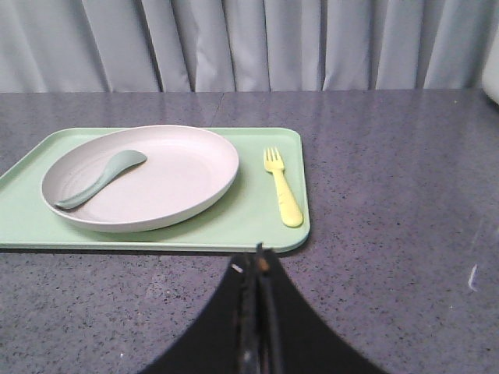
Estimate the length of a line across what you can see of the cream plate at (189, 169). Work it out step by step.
Real span ~ 21.6 cm
Edge pixels: (44, 198), (237, 159)
Span in pixels = sqrt((237 - 44)**2 + (198 - 159)**2) = 197 px
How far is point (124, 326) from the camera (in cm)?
30.0
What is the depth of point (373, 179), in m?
0.467
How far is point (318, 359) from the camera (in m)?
0.064
